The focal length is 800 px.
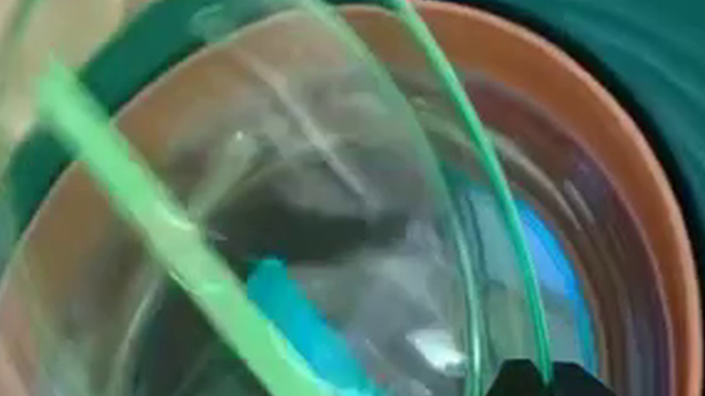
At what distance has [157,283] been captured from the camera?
0.194 metres

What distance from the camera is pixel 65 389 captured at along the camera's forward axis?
0.201 metres

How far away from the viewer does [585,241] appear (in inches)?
6.64

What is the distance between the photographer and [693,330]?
0.480 feet

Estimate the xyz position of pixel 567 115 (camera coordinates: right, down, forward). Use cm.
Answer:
(4.8, -1.9, 17.6)

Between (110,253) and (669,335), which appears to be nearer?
(669,335)

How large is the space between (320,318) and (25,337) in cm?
8.1

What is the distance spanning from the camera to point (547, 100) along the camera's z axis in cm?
18.0

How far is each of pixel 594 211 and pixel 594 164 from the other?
10 millimetres

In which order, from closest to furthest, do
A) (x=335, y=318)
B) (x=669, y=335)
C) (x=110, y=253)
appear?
(x=669, y=335)
(x=335, y=318)
(x=110, y=253)

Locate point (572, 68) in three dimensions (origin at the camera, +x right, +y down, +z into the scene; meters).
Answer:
(0.049, -0.029, 0.175)

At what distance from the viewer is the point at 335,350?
0.167 m

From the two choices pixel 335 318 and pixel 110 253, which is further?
pixel 110 253

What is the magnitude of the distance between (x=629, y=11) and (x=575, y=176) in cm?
4.0

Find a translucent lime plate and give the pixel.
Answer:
(189, 176)

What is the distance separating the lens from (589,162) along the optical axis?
17.1 cm

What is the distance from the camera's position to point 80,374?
0.657ft

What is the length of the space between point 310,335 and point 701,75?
100 mm
